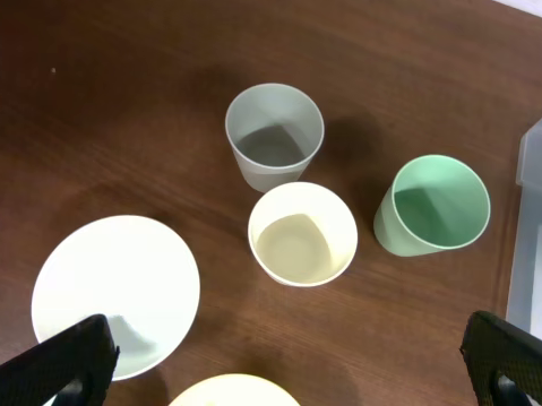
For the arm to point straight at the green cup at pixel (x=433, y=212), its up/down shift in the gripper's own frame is 8.8 centimeters down.
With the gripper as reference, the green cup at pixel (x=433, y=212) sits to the right.
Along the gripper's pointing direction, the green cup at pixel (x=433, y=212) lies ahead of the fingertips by 23.8 centimeters.
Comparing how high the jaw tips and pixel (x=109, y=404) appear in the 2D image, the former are higher.
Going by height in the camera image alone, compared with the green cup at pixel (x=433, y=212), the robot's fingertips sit lower.
